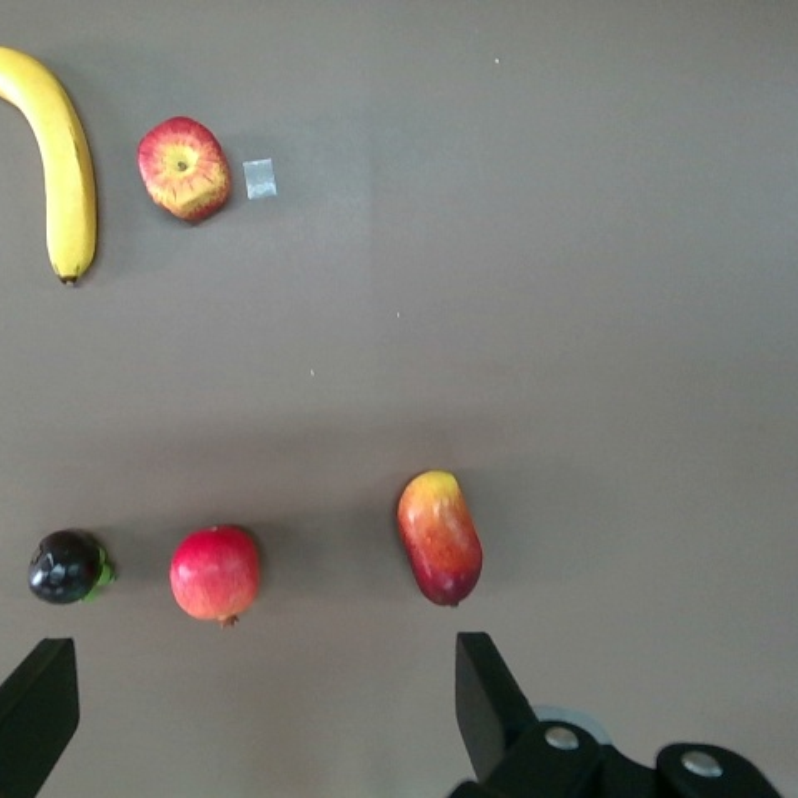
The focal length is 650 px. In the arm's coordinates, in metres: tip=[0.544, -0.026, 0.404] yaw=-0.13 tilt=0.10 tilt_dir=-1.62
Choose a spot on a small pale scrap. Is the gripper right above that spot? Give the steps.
Small pale scrap: at (258, 178)
Where the gripper would land: (295, 388)
Offset right in the picture ≈ -0.025 m
Offset up in the picture ≈ 0.177 m
Picture right, in the arm's axes = (cos(yaw), sin(yaw)) = (cos(-0.13), sin(-0.13)) = (0.992, -0.130)
Picture up, in the arm's axes = (-sin(yaw), cos(yaw)) = (0.130, 0.992)
Move = offset right × picture right + offset up × picture up = -0.025 × (0.992, -0.130) + 0.177 × (0.130, 0.992) = (-0.002, 0.179) m
Goal = tip + move = (0.544, -0.026) + (-0.002, 0.179) = (0.542, 0.153) m
Distance to move = √((-0.002)² + 0.179²) = 0.179 m
Lined up (within 0.02 m)? 0.179 ≥ 0.02, so no
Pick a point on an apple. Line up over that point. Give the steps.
Apple: at (183, 168)
Where the gripper would land: (295, 388)
Offset right in the picture ≈ -0.078 m
Offset up in the picture ≈ 0.177 m
Picture right, in the arm's axes = (cos(yaw), sin(yaw)) = (cos(-0.13), sin(-0.13)) = (0.992, -0.130)
Picture up, in the arm's axes = (-sin(yaw), cos(yaw)) = (0.130, 0.992)
Move = offset right × picture right + offset up × picture up = -0.078 × (0.992, -0.130) + 0.177 × (0.130, 0.992) = (-0.054, 0.186) m
Goal = tip + move = (0.544, -0.026) + (-0.054, 0.186) = (0.490, 0.160) m
Distance to move = √((-0.054)² + 0.186²) = 0.194 m
Already lined up (within 0.02 m)? 0.194 ≥ 0.02, so no
